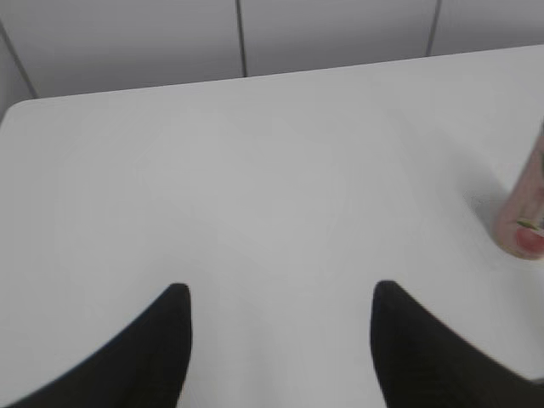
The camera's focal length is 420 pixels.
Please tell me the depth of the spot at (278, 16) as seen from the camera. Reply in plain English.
Maybe 0.685 m.
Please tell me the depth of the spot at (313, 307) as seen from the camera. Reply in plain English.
Maybe 0.383 m.
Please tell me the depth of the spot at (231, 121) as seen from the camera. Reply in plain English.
Maybe 0.595 m.
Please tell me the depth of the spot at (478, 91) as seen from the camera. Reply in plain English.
Maybe 0.639 m.
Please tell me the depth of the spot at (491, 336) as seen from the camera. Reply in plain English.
Maybe 0.361 m.
